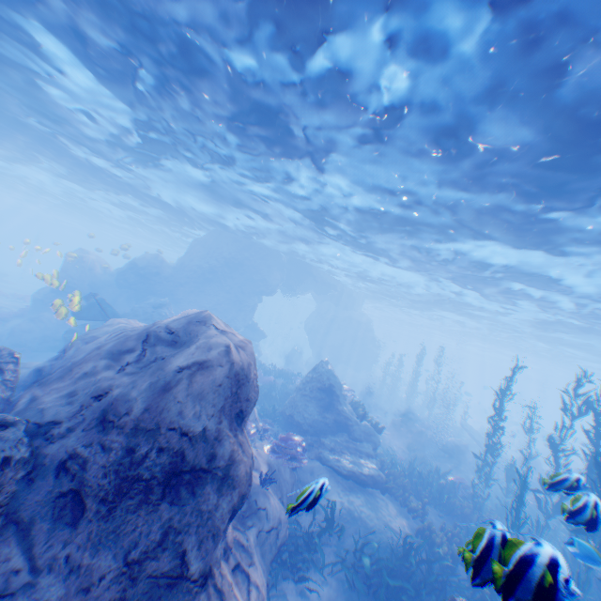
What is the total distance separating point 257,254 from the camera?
3025 centimetres

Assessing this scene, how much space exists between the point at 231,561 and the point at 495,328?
38.1 meters

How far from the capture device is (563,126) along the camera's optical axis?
7.47 metres

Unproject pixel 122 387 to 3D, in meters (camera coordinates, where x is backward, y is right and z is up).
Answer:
(-4.81, -2.85, -1.39)

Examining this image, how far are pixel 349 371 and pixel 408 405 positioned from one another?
343 inches

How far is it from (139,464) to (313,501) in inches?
95.6

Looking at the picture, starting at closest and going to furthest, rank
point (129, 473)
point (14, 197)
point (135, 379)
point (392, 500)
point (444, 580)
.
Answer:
point (129, 473) < point (135, 379) < point (444, 580) < point (392, 500) < point (14, 197)

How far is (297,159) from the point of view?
499 inches

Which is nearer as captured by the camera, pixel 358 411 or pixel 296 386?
pixel 358 411

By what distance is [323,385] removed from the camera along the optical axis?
1512 centimetres

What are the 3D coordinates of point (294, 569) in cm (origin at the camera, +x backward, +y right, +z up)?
(-848, -17, -759)

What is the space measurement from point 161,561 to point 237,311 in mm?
26866

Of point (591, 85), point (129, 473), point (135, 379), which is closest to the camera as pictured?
point (129, 473)

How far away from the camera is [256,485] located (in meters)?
7.93

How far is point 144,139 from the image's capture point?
15227mm

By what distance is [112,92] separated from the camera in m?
12.0

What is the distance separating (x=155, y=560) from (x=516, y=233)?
52.1 feet

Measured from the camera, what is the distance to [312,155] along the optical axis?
39.5 feet

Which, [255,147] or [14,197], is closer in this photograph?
[255,147]

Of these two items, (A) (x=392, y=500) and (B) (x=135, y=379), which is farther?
(A) (x=392, y=500)

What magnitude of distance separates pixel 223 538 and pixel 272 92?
1151 cm

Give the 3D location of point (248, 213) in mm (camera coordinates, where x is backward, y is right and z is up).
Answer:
(-21734, -3770, 6283)

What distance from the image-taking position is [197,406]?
4.81 metres
